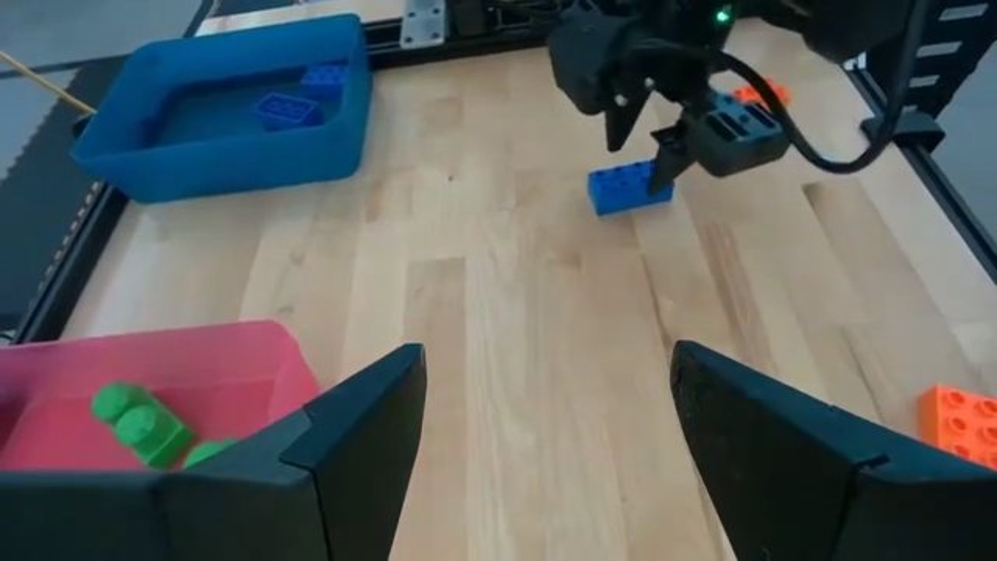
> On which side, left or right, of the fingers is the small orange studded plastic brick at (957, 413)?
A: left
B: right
B: right
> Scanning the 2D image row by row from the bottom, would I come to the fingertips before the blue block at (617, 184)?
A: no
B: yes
B: yes
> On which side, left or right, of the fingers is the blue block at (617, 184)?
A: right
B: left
A: right
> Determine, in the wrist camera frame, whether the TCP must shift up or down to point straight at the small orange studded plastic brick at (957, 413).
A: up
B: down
B: down
